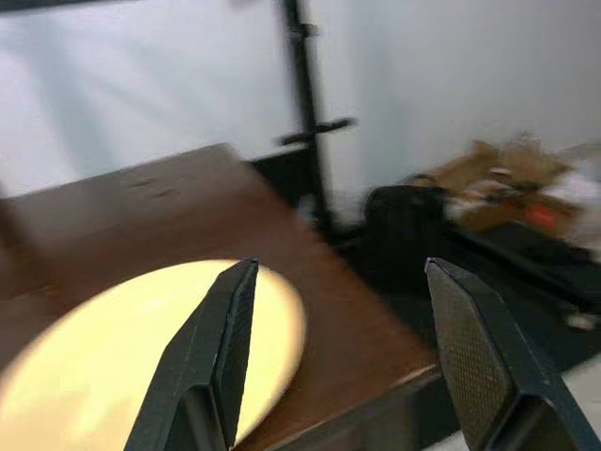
Give me the depth of point (285,432).
Measured from the camera, point (285,432) is 19.8 centimeters away.

Depth-wise, which is further back, point (182,382) or point (392,369)?
Looking at point (182,382) and point (392,369), the one further back is point (392,369).

the depth at point (467,413)?
The camera sees point (467,413) at a depth of 8.2 centimeters.

Is point (442,265) nearer than 20 centimeters to the camera or not?
Yes.

does the camera sit more than 4 centimeters from point (474,365)
Yes.

